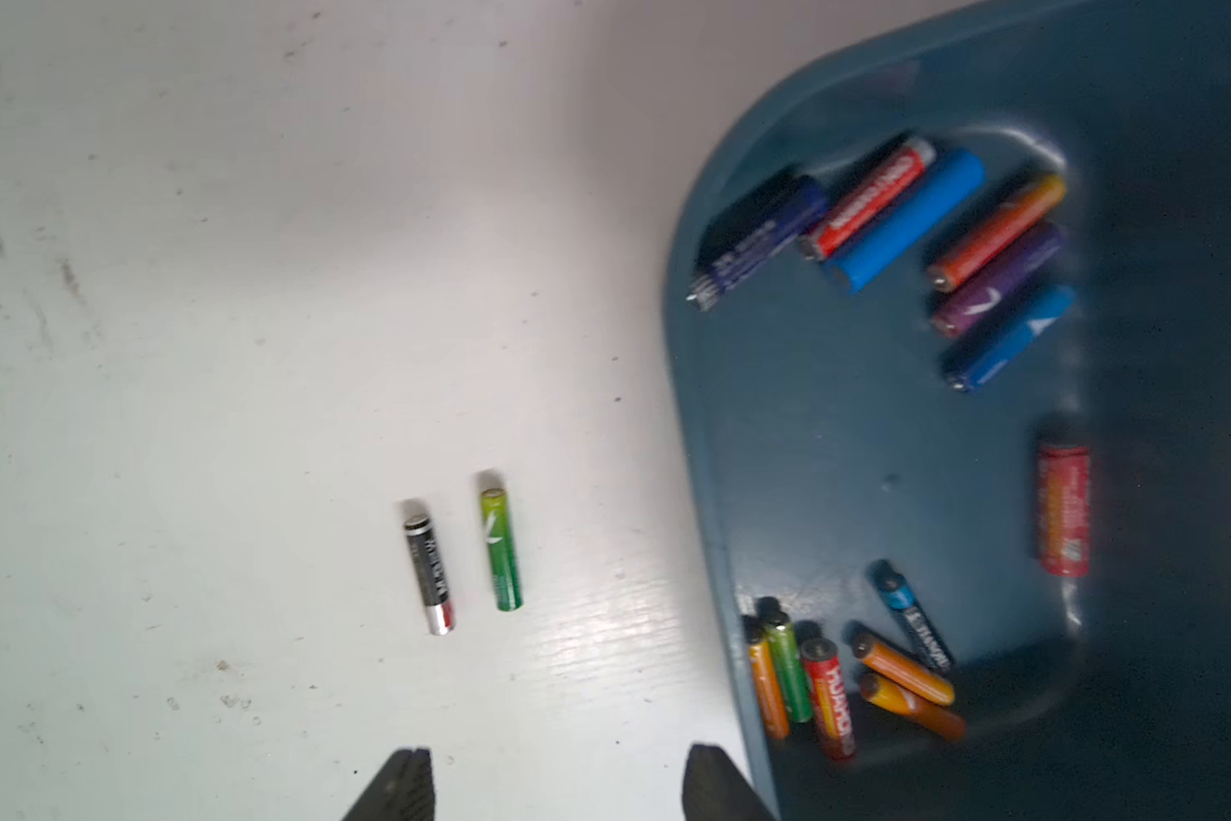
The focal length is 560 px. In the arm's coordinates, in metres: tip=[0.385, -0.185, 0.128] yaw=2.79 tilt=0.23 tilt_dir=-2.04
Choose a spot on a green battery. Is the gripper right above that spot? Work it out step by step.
Green battery: at (492, 500)
Going straight down, the gripper lands at: (557, 524)
Offset right in the picture ≈ -0.023 m
Offset up in the picture ≈ 0.012 m
Picture right, in the arm's axes = (cos(yaw), sin(yaw)) = (cos(2.79), sin(2.79)) = (-0.939, 0.344)
Picture up, in the arm's axes = (-sin(yaw), cos(yaw)) = (-0.344, -0.939)
Move = offset right * picture right + offset up * picture up = -0.023 * (-0.939, 0.344) + 0.012 * (-0.344, -0.939) = (0.017, -0.019) m
Goal = tip + move = (0.385, -0.185) + (0.017, -0.019) = (0.402, -0.204) m
Distance to move = sqrt(0.017^2 + (-0.019)^2) = 0.025 m
Lined up (within 0.02 m)? 0.025 >= 0.02, so no
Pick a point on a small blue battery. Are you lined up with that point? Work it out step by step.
Small blue battery: at (956, 176)
Going straight down, the gripper lands at: (557, 524)
Offset right in the picture ≈ 0.122 m
Offset up in the picture ≈ 0.110 m
Picture right, in the arm's axes = (cos(yaw), sin(yaw)) = (cos(2.79), sin(2.79)) = (-0.939, 0.344)
Picture up, in the arm's axes = (-sin(yaw), cos(yaw)) = (-0.344, -0.939)
Move = offset right * picture right + offset up * picture up = 0.122 * (-0.939, 0.344) + 0.110 * (-0.344, -0.939) = (-0.152, -0.061) m
Goal = tip + move = (0.385, -0.185) + (-0.152, -0.061) = (0.233, -0.246) m
Distance to move = sqrt((-0.152)^2 + (-0.061)^2) = 0.164 m
Lined up (within 0.02 m)? 0.164 >= 0.02, so no
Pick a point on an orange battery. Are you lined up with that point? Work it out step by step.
Orange battery: at (1039, 197)
Going straight down, the gripper lands at: (557, 524)
Offset right in the picture ≈ 0.151 m
Offset up in the picture ≈ 0.105 m
Picture right, in the arm's axes = (cos(yaw), sin(yaw)) = (cos(2.79), sin(2.79)) = (-0.939, 0.344)
Picture up, in the arm's axes = (-sin(yaw), cos(yaw)) = (-0.344, -0.939)
Move = offset right * picture right + offset up * picture up = 0.151 * (-0.939, 0.344) + 0.105 * (-0.344, -0.939) = (-0.178, -0.047) m
Goal = tip + move = (0.385, -0.185) + (-0.178, -0.047) = (0.207, -0.232) m
Distance to move = sqrt((-0.178)^2 + (-0.047)^2) = 0.184 m
Lined up (within 0.02 m)? 0.184 >= 0.02, so no
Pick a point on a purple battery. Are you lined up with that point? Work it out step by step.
Purple battery: at (995, 283)
Going straight down, the gripper lands at: (557, 524)
Offset right in the picture ≈ 0.142 m
Offset up in the picture ≈ 0.081 m
Picture right, in the arm's axes = (cos(yaw), sin(yaw)) = (cos(2.79), sin(2.79)) = (-0.939, 0.344)
Picture up, in the arm's axes = (-sin(yaw), cos(yaw)) = (-0.344, -0.939)
Move = offset right * picture right + offset up * picture up = 0.142 * (-0.939, 0.344) + 0.081 * (-0.344, -0.939) = (-0.161, -0.027) m
Goal = tip + move = (0.385, -0.185) + (-0.161, -0.027) = (0.224, -0.212) m
Distance to move = sqrt((-0.161)^2 + (-0.027)^2) = 0.163 m
Lined up (within 0.02 m)? 0.163 >= 0.02, so no
